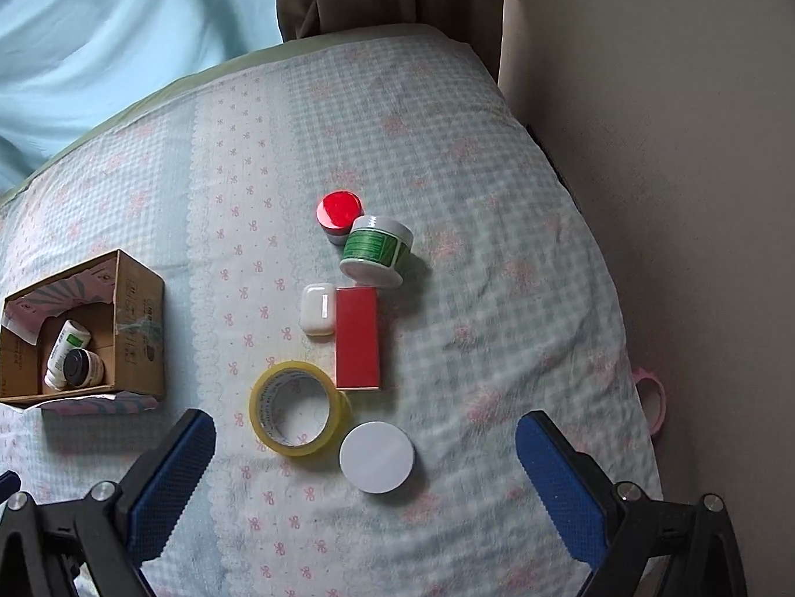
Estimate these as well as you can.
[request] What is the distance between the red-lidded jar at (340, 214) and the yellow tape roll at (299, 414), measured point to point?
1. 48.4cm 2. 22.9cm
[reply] 2
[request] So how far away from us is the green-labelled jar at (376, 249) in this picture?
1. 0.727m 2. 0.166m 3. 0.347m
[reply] 3
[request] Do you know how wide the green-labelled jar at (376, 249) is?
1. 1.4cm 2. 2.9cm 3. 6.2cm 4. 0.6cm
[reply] 3
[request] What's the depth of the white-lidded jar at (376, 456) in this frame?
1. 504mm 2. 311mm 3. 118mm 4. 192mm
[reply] 2
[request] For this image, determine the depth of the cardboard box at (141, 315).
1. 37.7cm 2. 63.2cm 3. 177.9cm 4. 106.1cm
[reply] 1
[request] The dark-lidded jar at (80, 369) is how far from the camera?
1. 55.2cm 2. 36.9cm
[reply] 2
